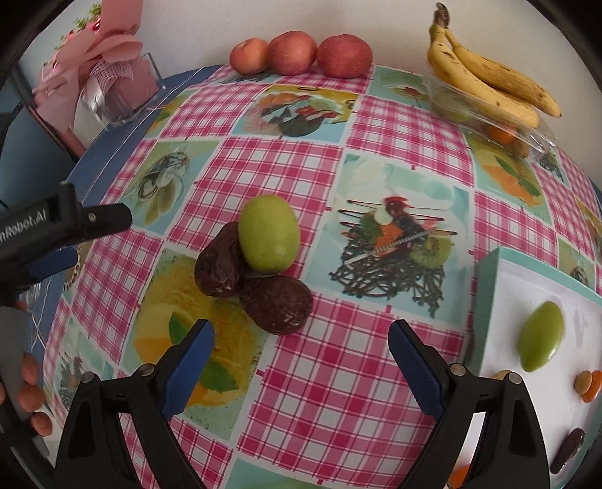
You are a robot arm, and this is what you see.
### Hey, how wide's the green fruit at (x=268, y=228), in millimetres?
36

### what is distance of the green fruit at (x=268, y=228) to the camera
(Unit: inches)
5.0

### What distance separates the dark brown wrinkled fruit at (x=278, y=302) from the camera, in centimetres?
11.8

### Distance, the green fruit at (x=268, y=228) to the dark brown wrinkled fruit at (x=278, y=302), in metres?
0.042

